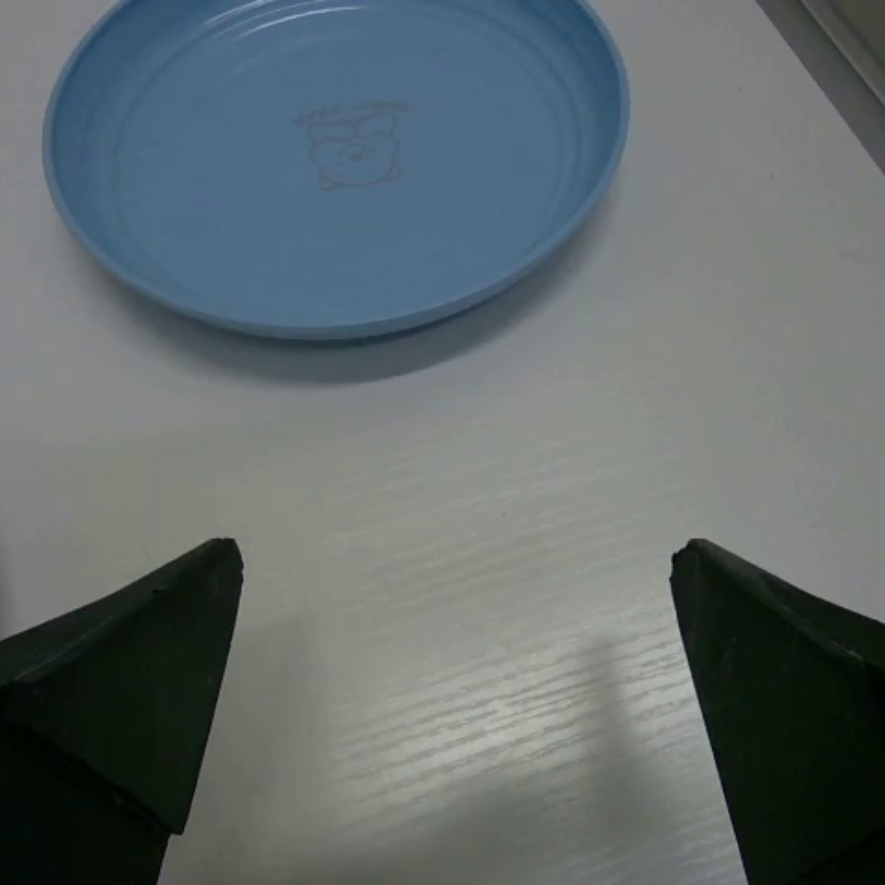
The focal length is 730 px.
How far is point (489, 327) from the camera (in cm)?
23.9
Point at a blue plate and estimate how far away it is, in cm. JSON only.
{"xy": [284, 166], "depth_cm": 26.6}
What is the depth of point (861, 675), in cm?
8.0
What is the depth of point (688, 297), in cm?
24.4
